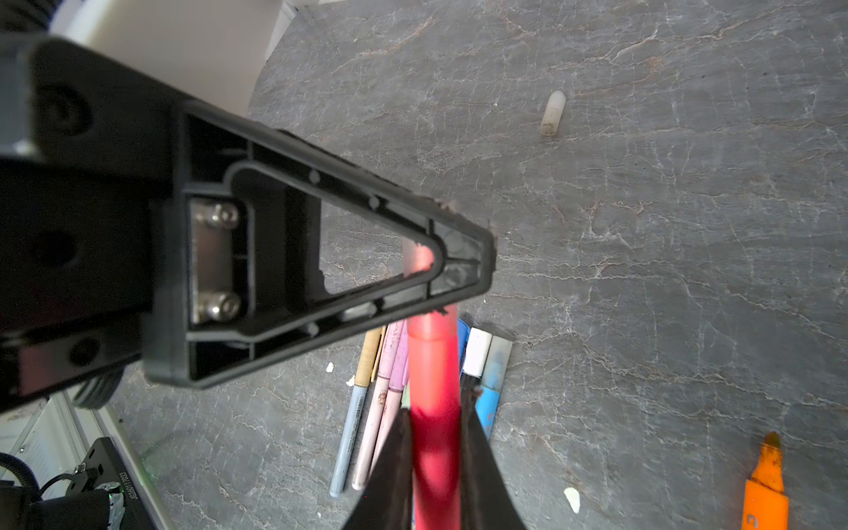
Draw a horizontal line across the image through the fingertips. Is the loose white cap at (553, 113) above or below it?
above
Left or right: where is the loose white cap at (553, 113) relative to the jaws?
right
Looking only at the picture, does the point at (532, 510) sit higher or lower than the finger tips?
lower
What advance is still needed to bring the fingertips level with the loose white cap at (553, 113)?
approximately 23.7 cm
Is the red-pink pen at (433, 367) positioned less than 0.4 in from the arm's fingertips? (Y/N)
N
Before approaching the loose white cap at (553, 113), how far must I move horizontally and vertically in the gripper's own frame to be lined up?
right 10.8 cm, up 7.5 cm
